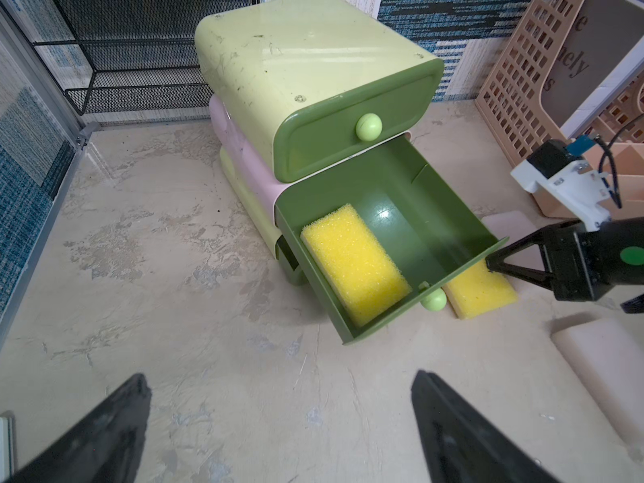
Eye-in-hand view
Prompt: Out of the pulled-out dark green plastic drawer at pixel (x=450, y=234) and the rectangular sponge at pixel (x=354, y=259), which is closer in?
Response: the rectangular sponge

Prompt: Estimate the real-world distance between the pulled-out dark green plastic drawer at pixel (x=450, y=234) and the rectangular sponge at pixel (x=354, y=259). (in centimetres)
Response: about 13.2 centimetres

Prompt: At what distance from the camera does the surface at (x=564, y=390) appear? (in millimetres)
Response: about 355 millimetres

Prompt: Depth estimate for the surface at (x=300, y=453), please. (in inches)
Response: about 11.1 inches

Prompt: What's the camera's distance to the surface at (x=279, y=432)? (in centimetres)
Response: about 28.8 centimetres

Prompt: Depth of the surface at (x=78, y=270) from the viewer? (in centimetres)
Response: about 34.8 centimetres

